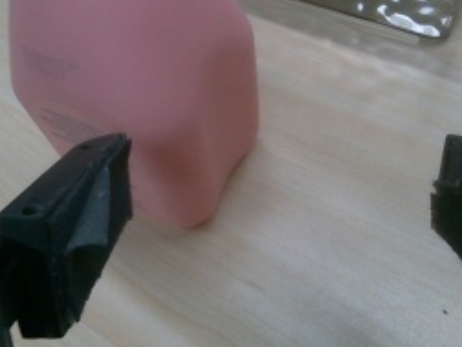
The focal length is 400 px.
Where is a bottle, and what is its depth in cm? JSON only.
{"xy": [131, 35], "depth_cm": 10.1}
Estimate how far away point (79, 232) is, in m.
0.07
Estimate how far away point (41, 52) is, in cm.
10.6
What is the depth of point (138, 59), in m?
0.10
